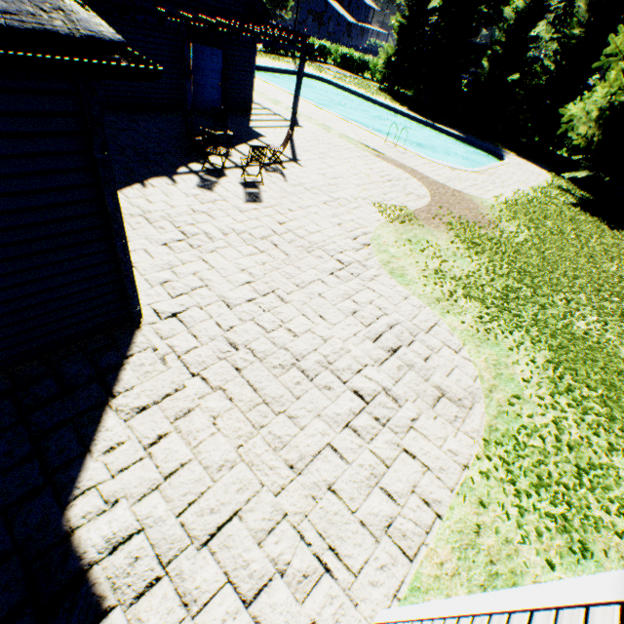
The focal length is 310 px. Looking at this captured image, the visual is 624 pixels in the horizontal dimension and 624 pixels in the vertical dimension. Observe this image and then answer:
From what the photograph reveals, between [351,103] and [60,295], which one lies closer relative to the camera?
[60,295]

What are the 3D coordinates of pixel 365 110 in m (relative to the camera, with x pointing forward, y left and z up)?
(27.33, -4.65, 17.64)

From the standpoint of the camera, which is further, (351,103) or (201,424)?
(351,103)

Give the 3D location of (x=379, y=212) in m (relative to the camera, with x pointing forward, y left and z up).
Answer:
(9.91, -2.15, 3.17)

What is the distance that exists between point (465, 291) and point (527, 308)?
1634 millimetres

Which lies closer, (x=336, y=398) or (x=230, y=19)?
(x=336, y=398)

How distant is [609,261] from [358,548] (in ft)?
45.1

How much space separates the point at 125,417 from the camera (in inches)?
151

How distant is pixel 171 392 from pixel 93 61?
3.51 m

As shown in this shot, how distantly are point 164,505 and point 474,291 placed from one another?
7.49 m

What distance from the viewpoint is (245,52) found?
43.5 feet

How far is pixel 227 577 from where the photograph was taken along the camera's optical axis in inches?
118

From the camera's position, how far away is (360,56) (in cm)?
3597

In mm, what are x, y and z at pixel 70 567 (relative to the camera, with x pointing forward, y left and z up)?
(2814, 2177, -2309)

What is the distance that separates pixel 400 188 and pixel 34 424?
1227 cm

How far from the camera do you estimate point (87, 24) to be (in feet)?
8.18

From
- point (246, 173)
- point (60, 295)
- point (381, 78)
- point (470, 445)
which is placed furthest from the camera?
point (381, 78)

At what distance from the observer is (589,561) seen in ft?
12.7

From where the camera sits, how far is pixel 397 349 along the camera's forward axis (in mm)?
5738

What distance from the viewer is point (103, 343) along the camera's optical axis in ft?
14.7

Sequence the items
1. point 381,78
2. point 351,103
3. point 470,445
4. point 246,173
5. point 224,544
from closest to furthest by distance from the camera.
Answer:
point 224,544
point 470,445
point 246,173
point 351,103
point 381,78

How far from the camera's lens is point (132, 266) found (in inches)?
168

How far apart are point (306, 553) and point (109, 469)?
2310mm
